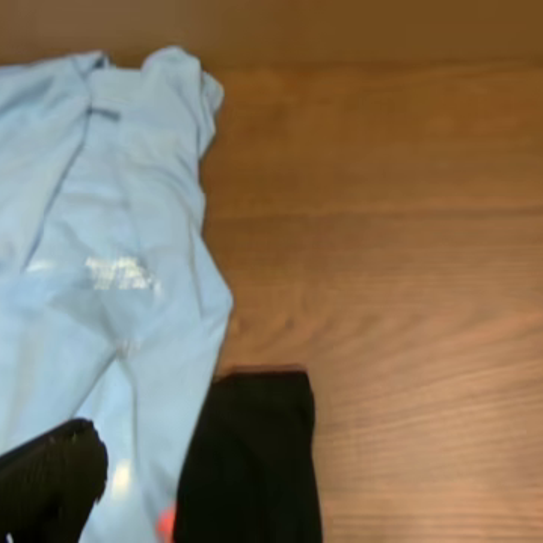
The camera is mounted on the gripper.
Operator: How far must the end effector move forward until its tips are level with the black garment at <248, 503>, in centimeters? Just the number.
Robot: 13.7
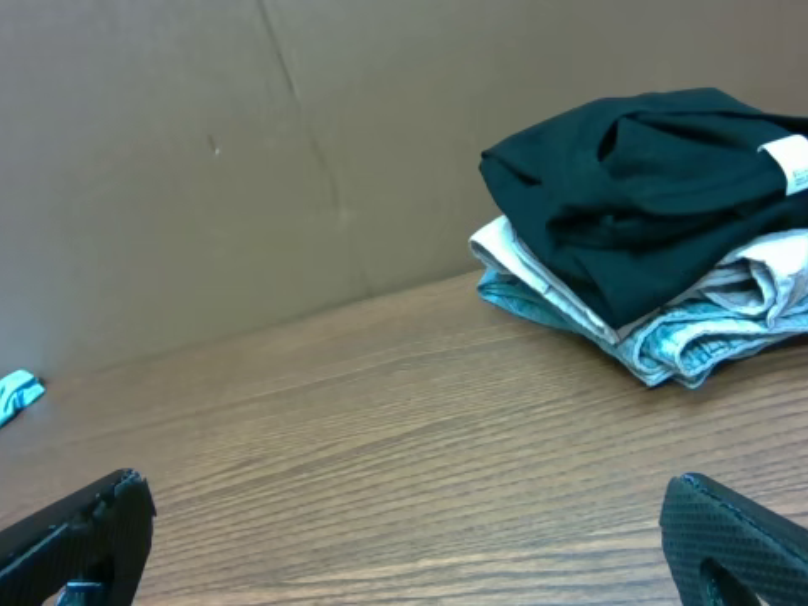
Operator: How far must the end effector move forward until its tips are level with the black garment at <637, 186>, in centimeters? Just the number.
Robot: 26.2
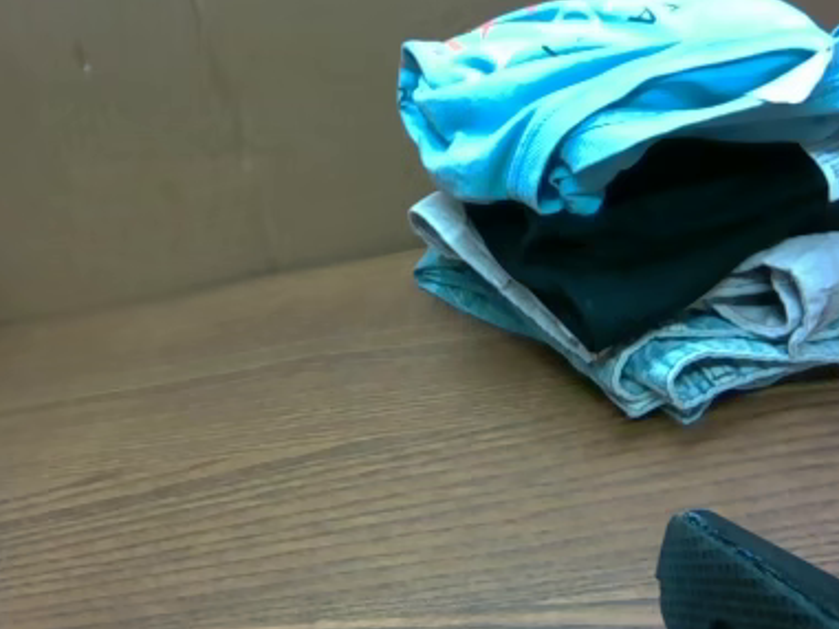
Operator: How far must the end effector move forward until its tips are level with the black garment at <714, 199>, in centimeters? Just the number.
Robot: 24.1
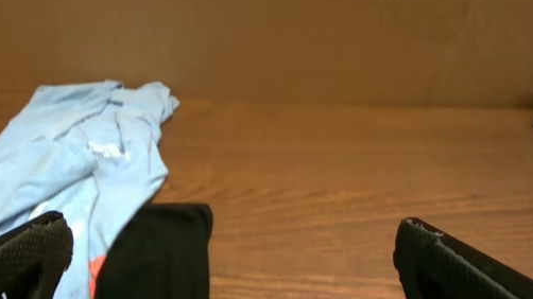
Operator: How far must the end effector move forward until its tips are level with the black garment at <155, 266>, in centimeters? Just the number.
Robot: 12.7
